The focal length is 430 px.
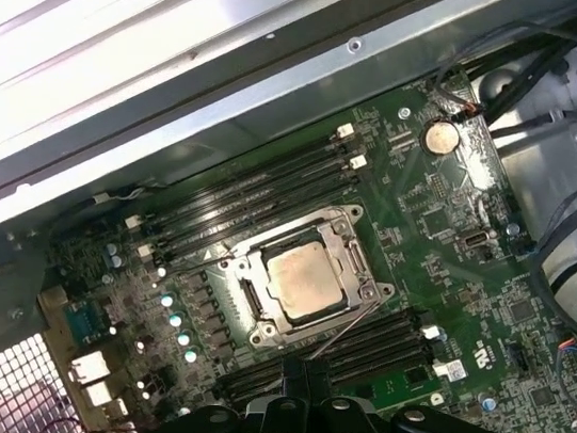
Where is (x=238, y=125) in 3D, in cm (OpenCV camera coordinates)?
(-2.3, -4.3, 19.7)

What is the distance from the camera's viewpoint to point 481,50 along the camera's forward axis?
0.871ft

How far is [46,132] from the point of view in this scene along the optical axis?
0.31m

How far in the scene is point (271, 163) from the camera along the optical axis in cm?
27.6

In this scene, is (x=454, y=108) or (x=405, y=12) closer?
(x=405, y=12)

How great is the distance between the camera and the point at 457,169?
0.27m

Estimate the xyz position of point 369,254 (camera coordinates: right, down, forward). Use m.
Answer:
(0.053, 0.025, 0.278)

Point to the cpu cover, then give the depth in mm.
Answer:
(339, 235), 272 mm

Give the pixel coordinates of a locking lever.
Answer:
(350, 326)

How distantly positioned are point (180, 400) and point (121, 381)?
43mm

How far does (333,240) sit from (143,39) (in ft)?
0.65

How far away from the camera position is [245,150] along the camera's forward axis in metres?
0.27

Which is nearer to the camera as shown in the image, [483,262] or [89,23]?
[483,262]

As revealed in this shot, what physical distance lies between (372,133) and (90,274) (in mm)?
216

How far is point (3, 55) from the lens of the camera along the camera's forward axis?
311 mm

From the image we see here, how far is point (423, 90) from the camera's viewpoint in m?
0.27

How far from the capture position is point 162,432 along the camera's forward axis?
0.10 m

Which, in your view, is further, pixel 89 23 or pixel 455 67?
pixel 89 23

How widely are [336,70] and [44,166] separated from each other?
98 mm
